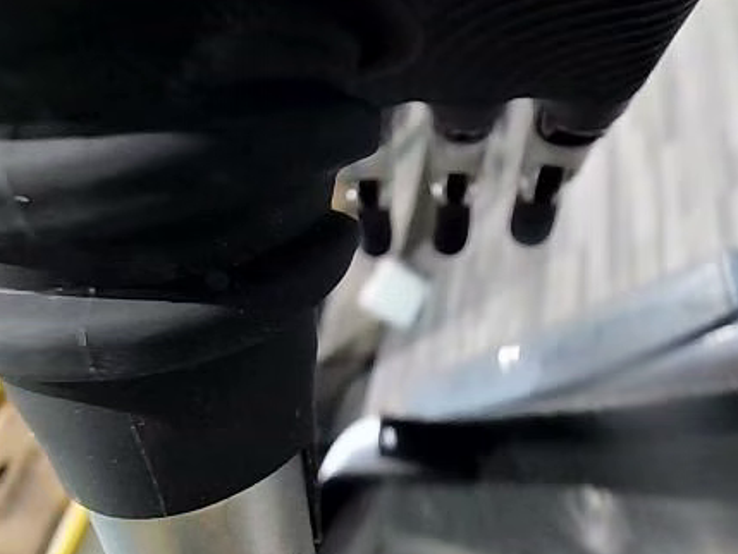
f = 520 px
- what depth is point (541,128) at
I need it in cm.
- 12.5 centimetres
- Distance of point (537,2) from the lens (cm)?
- 7.1 centimetres
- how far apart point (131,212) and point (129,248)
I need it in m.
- 0.005 metres
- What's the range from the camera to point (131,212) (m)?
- 0.051 metres
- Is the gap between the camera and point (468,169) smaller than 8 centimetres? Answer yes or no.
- no
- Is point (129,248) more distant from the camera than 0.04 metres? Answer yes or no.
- yes
